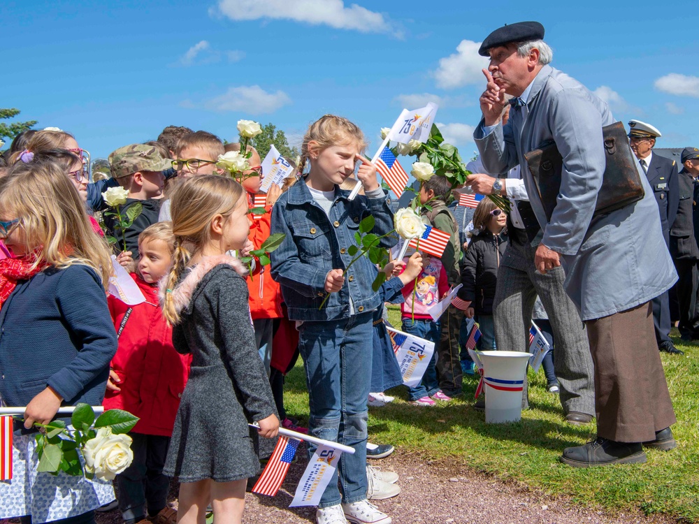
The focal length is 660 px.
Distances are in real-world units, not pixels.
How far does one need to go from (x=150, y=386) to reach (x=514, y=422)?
8.48 feet

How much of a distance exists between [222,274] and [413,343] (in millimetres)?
2332

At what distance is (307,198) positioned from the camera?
10.9 feet

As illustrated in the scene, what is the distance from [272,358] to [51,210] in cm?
231

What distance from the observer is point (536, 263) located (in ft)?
12.4

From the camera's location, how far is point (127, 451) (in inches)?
86.7

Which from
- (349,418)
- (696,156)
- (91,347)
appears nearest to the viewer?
(91,347)

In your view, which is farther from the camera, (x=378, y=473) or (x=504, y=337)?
(x=504, y=337)

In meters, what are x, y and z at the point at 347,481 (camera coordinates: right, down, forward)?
(-0.01, 1.10, 3.32)

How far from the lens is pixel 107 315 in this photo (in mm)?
2580

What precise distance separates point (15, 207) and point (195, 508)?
137 cm

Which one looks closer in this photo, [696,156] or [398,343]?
[398,343]

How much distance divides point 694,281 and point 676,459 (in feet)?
19.4

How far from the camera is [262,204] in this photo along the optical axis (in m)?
4.34

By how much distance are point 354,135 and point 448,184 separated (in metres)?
2.68

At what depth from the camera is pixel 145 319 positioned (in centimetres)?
344

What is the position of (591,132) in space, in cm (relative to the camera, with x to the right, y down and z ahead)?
(127, -68, 347)

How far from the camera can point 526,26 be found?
3789mm

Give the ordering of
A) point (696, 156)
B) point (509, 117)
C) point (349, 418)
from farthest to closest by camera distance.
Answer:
point (696, 156)
point (509, 117)
point (349, 418)

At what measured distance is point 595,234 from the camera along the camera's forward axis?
3.62 metres

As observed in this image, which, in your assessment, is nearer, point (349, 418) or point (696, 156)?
point (349, 418)

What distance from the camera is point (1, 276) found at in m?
2.55

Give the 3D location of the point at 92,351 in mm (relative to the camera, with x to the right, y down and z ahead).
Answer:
(-961, 336, 2480)
